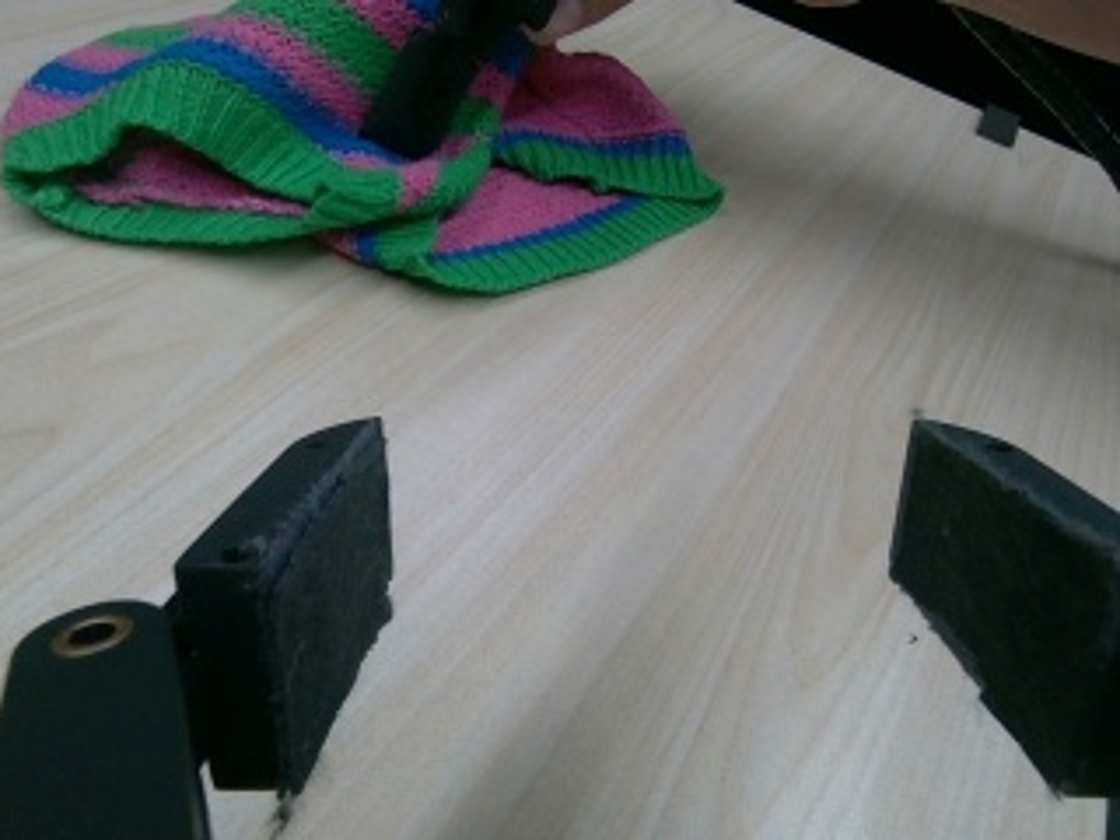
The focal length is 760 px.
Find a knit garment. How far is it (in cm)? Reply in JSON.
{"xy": [183, 141], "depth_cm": 20.9}
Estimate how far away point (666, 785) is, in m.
0.15
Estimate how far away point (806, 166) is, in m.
0.33
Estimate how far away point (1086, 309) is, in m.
0.30
